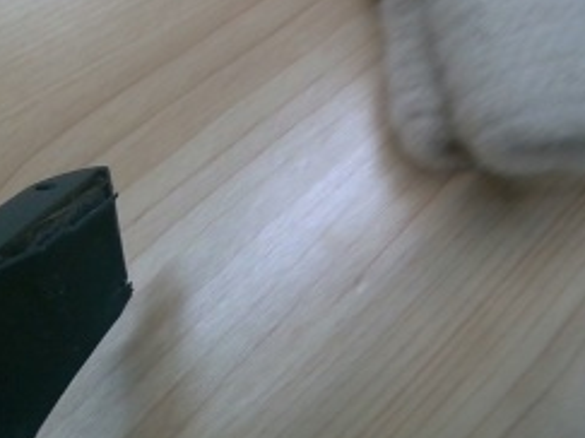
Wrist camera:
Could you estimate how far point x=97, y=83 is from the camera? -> Roughly 14.0cm
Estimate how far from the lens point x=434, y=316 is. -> Roughly 11.9cm
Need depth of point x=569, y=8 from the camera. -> Roughly 10.6cm
